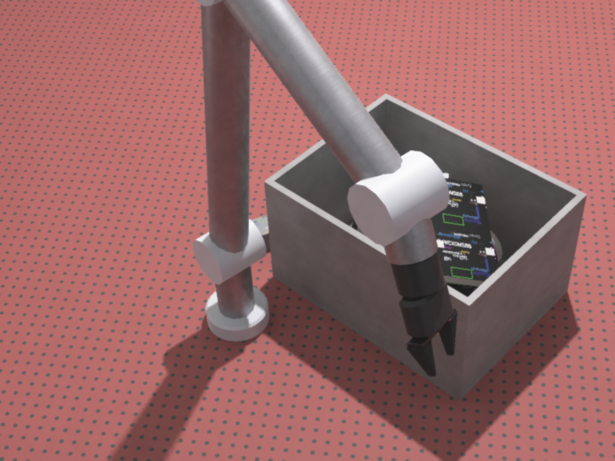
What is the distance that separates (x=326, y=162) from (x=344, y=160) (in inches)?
22.20

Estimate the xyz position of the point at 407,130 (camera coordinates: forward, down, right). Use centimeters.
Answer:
(178.2, -17.3, 17.3)

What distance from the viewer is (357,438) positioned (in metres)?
1.544

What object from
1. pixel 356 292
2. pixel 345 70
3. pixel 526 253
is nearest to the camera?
pixel 526 253

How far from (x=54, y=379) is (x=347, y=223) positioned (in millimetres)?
583

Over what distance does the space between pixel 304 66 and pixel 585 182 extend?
938 mm

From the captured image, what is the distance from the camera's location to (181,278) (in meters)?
1.794

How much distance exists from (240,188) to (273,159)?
1.826 feet

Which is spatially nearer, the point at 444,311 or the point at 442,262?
the point at 444,311

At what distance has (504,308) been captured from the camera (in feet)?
5.069

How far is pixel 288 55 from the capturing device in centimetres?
115.7

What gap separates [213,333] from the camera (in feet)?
5.567

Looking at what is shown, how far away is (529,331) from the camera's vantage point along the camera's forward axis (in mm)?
1678

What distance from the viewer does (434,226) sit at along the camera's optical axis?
159.5 cm

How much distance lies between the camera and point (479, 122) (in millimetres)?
2068

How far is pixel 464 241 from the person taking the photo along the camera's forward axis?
1604mm

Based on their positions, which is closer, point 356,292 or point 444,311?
point 444,311

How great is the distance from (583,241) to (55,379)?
93.0cm

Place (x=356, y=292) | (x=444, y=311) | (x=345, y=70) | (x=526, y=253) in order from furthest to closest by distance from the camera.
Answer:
(x=345, y=70) > (x=356, y=292) > (x=526, y=253) > (x=444, y=311)

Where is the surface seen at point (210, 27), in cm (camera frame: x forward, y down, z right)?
(123.8, -24.3, -11.6)

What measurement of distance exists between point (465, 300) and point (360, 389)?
0.867ft

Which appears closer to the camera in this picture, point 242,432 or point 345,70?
point 242,432

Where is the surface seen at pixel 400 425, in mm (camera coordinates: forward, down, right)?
(1558, 294, 141)
